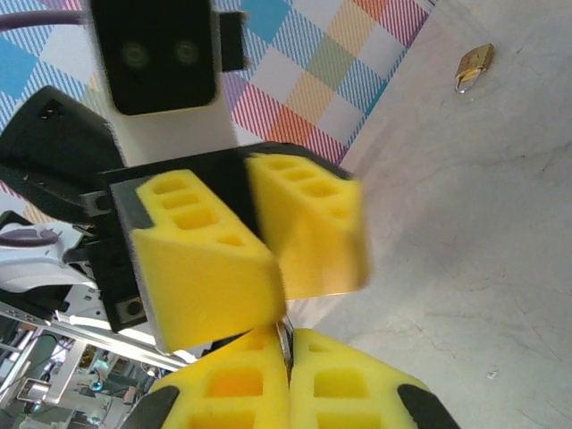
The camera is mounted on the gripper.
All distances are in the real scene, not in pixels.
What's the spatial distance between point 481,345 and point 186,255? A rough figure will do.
approximately 0.33 m
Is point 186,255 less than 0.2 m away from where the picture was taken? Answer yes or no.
yes
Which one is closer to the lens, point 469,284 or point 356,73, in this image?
point 469,284
